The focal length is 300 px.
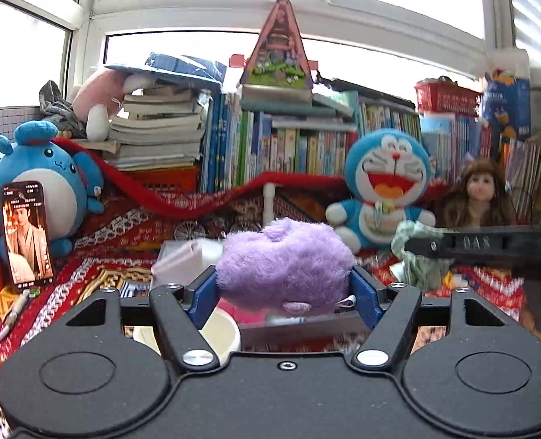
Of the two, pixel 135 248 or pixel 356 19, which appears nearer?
pixel 135 248

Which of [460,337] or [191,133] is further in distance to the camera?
[191,133]

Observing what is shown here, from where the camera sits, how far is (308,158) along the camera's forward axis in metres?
0.70

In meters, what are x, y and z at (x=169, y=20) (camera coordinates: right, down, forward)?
(-0.296, -0.551, 0.667)

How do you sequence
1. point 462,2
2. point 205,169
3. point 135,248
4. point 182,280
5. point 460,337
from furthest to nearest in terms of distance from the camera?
point 462,2, point 205,169, point 135,248, point 182,280, point 460,337

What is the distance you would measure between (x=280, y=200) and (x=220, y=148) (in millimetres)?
180

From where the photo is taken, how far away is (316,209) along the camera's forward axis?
2.265ft

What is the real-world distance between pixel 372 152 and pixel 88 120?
0.56m

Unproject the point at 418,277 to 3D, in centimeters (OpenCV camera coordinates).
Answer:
(13.0, 5.3, 23.9)

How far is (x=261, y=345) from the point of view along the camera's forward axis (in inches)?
12.33

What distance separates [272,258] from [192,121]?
1.617ft

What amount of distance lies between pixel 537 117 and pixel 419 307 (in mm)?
1140

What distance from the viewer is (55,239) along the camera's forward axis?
440 mm

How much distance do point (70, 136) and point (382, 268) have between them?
0.69 metres

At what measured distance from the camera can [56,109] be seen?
1.670 feet

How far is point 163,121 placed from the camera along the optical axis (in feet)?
1.77

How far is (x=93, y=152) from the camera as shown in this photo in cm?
49.0

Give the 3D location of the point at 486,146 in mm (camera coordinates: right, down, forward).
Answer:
(689, -225, 747)

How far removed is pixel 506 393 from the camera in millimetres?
38

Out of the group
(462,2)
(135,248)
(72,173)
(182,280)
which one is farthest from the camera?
(462,2)

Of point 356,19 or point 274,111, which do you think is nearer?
point 274,111

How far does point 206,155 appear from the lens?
0.60m

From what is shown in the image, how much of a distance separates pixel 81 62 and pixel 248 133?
0.57 meters
